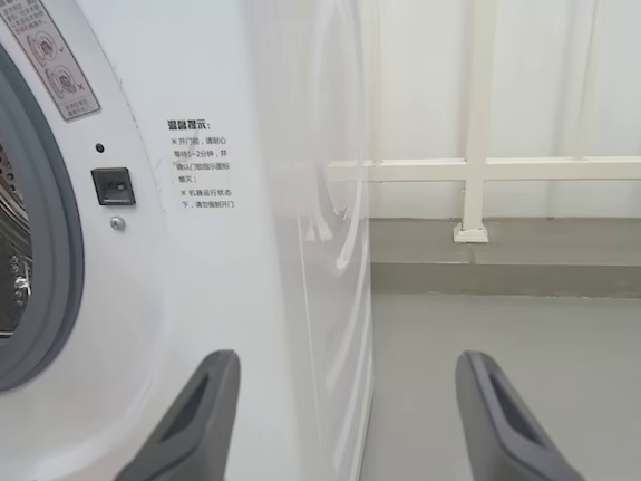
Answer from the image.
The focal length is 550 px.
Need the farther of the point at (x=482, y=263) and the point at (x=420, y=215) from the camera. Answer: The point at (x=420, y=215)
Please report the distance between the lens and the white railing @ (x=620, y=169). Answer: 45.5 inches
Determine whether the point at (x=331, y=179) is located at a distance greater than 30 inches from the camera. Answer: No
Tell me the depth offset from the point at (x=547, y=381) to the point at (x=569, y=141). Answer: 14.7 inches
